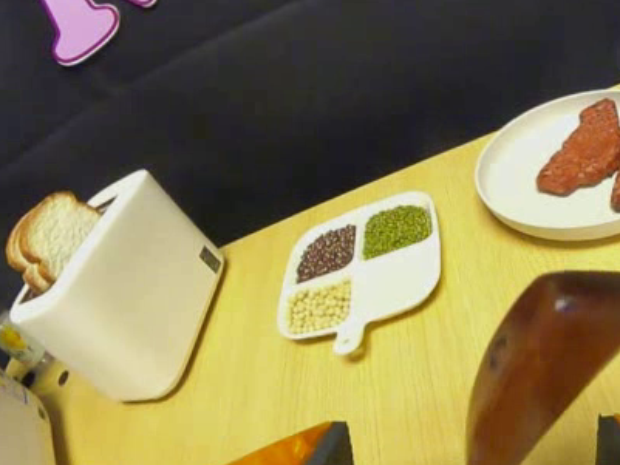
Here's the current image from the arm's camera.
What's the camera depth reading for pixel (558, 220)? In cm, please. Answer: Estimated at 33.6 cm.
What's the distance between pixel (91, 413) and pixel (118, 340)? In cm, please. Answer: I get 18.5 cm.
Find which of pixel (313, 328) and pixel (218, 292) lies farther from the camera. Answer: That would be pixel (218, 292).
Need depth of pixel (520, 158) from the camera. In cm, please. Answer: Roughly 42.0 cm from the viewpoint.
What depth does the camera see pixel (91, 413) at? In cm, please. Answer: Pixel (91, 413) sits about 51.3 cm away.
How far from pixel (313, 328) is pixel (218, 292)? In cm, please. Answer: I'd say 19.2 cm.
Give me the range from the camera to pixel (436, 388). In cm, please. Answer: Close to 29.5 cm.
